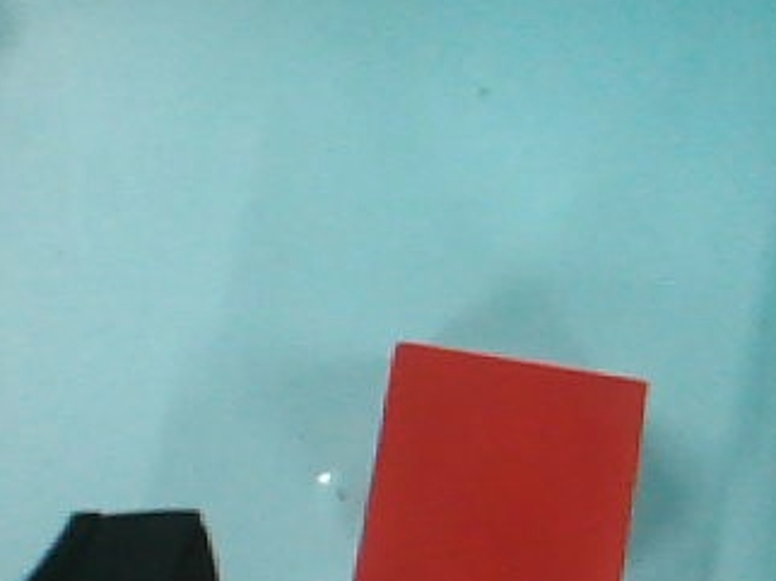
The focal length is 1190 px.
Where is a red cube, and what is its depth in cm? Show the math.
Location: (502, 490)
Edges: (373, 469), (633, 512)
Span in pixels = √((633 − 373)² + (512 − 469)²) = 264 px
True span ≈ 3.5 cm
Distance from the camera = focal length × true span ÷ span in pixels = 1190 × 3.5 ÷ 264 = 15.8 cm
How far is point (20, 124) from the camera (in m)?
0.200
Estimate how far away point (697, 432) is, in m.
0.198
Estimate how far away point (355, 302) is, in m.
0.198
